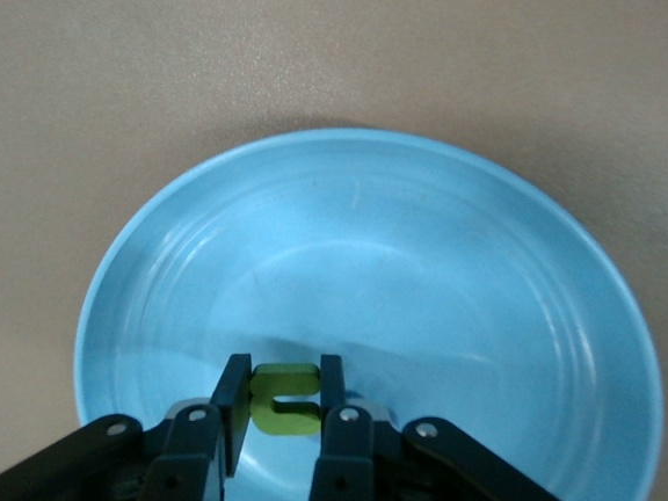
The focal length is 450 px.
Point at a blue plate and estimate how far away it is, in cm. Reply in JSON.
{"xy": [390, 251], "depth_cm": 16.0}
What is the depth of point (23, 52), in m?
0.169
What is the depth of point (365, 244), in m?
0.160
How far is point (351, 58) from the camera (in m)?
0.154
